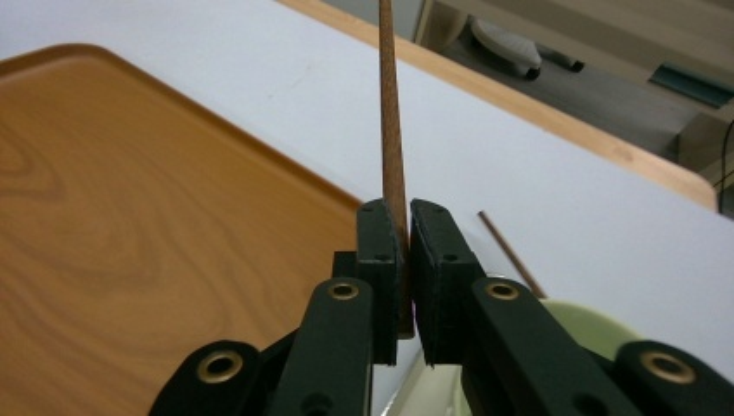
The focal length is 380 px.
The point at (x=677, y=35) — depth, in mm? 1061
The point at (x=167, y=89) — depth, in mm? 327
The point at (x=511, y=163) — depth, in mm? 358
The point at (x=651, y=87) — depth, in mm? 1175
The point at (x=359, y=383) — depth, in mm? 50
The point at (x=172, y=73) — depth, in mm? 360
